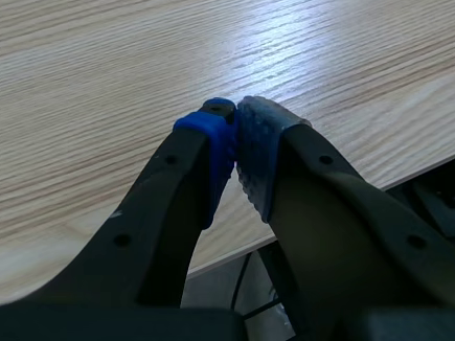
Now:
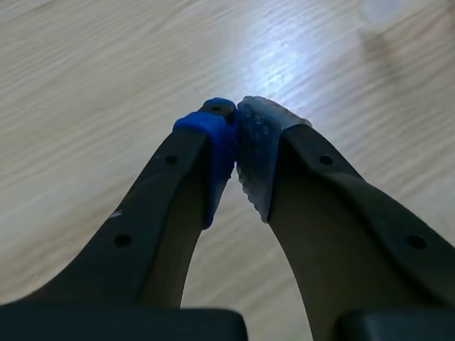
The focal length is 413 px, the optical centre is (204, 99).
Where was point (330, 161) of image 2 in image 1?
on the gripper
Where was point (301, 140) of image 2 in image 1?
on the gripper
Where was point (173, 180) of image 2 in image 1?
on the gripper
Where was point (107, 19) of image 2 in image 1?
out of view
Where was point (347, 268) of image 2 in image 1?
on the gripper
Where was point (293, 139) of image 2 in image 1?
on the gripper
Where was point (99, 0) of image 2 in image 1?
out of view
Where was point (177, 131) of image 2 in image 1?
on the gripper
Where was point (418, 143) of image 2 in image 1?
out of view
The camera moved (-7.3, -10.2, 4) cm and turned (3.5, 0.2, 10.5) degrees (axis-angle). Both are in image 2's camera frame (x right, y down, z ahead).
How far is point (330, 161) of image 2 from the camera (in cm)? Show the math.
Same point in image 1: it moves with the camera, so can't triangulate
Estimated depth ≈ 9.7 cm
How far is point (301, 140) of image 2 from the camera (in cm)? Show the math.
Same point in image 1: it moves with the camera, so can't triangulate
Estimated depth ≈ 10.4 cm
